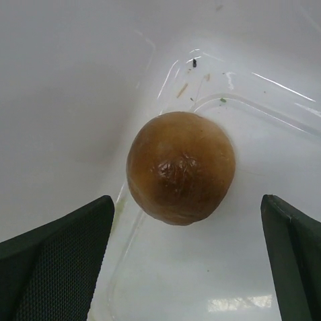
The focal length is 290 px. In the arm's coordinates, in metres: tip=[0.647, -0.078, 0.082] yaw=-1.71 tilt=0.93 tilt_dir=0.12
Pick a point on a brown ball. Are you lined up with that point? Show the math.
Brown ball: at (180, 169)
Where the gripper would land, going straight down: (206, 195)
Error right in the picture: about -0.012 m
Error up in the picture: about 0.016 m
Picture right, in the arm's axes = (cos(yaw), sin(yaw)) = (cos(-1.71), sin(-1.71)) = (-0.139, -0.990)
Picture up, in the arm's axes = (-sin(yaw), cos(yaw)) = (0.990, -0.139)
Move = error right * picture right + error up * picture up = -0.012 * (-0.139, -0.990) + 0.016 * (0.990, -0.139) = (0.018, 0.010) m
Goal = tip + move = (0.647, -0.078) + (0.018, 0.010) = (0.665, -0.068) m
Distance to move = sqrt(0.018^2 + 0.010^2) = 0.021 m
Lined up (within 0.02 m)? 0.021 >= 0.02, so no
